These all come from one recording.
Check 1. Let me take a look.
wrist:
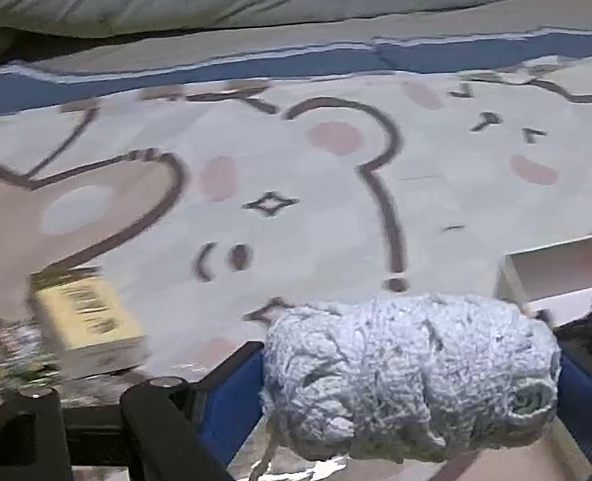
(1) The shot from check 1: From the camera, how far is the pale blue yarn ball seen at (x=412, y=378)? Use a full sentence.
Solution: Relative to the camera, the pale blue yarn ball seen at (x=412, y=378) sits at a depth of 12 cm.
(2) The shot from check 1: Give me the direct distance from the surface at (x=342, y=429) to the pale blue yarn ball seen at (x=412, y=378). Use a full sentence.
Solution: The distance from the surface at (x=342, y=429) to the pale blue yarn ball seen at (x=412, y=378) is 2 cm.
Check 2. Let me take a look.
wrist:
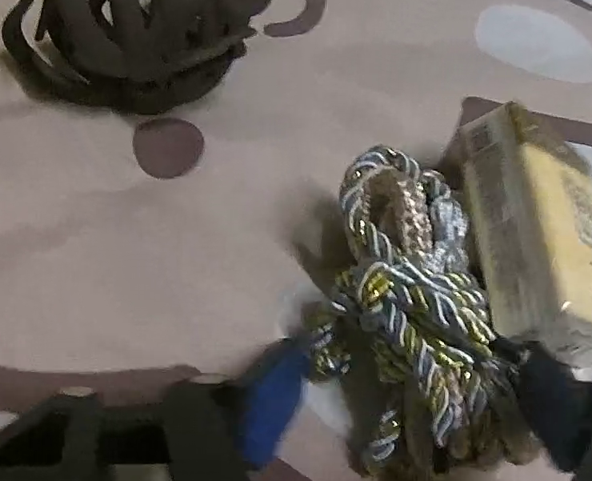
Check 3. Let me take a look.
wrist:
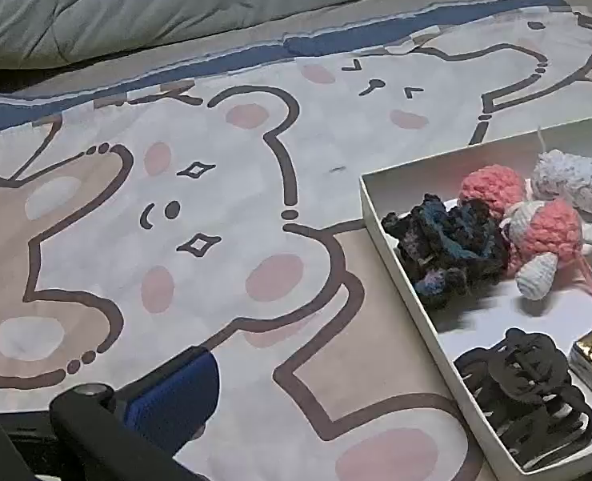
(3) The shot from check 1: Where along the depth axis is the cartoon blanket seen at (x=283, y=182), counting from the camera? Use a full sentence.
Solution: The camera is separated from the cartoon blanket seen at (x=283, y=182) by 46 cm.
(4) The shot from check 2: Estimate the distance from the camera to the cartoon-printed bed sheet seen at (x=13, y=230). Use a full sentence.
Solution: The depth of the cartoon-printed bed sheet seen at (x=13, y=230) is 16 cm.
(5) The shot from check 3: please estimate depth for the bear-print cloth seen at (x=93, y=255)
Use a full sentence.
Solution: The bear-print cloth seen at (x=93, y=255) appears at a camera distance of 50 cm.
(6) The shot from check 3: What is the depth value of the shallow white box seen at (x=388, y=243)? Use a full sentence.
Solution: From where the picture was taken, the shallow white box seen at (x=388, y=243) is about 40 cm away.
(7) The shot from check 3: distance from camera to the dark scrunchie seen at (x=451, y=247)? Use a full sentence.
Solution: The dark scrunchie seen at (x=451, y=247) appears at a camera distance of 39 cm.
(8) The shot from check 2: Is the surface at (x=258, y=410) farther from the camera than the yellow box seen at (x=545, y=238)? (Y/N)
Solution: N
